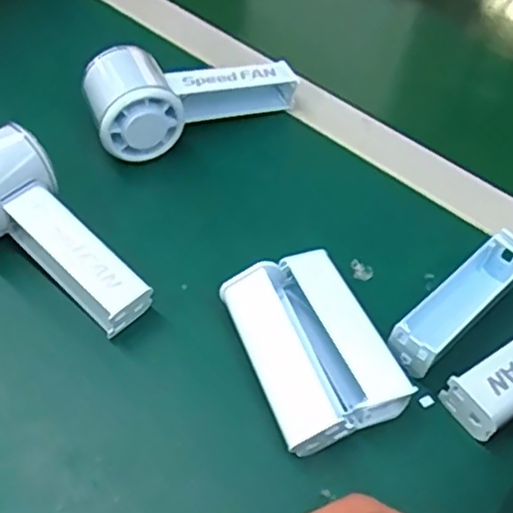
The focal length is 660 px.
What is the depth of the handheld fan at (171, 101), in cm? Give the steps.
Edge pixels: (99, 139), (291, 68)
Physical size ≈ 14.3 cm
Apparent size = √((291 − 99)² + (139 − 68)²) = 205 px
Distance = focal length × physical size ÷ apparent size = 660 × 14.3 ÷ 205 = 46.0 cm
